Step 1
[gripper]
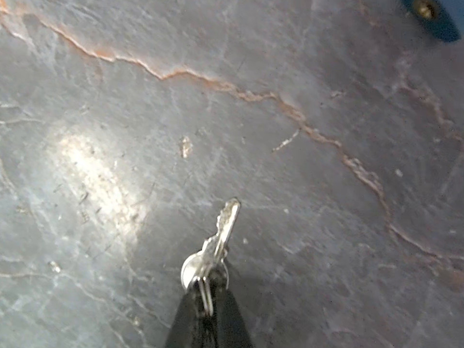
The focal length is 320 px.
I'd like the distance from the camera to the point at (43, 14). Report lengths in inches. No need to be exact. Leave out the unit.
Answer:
3
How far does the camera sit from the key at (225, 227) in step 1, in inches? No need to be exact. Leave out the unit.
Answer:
4
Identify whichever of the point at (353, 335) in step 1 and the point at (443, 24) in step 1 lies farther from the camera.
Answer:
point at (353, 335) in step 1
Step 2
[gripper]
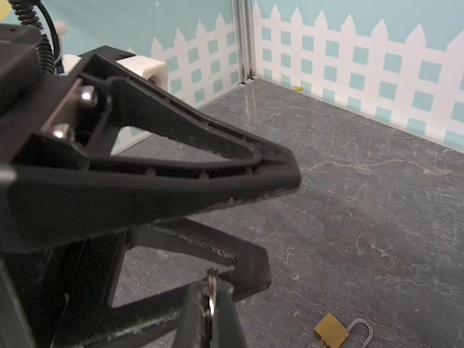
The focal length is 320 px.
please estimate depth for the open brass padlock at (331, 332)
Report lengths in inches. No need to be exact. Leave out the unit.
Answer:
14
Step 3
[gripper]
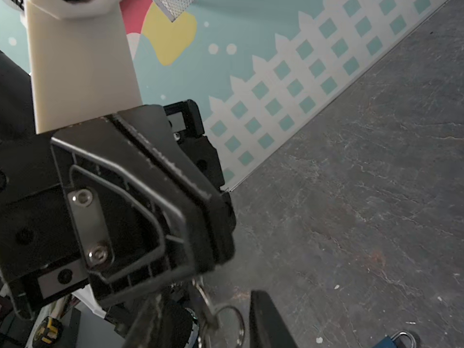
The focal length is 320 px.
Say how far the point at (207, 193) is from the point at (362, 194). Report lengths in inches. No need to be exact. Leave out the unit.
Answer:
17
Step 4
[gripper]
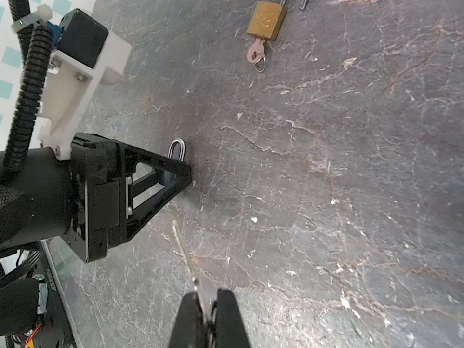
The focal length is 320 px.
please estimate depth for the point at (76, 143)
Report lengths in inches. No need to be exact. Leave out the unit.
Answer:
8
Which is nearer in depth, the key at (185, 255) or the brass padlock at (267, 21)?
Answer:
brass padlock
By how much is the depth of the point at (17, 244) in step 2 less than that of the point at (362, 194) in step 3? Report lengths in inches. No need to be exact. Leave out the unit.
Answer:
16
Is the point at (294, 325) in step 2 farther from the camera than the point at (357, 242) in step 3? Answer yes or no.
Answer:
no
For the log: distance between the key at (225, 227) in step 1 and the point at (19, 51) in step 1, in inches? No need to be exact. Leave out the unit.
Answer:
3
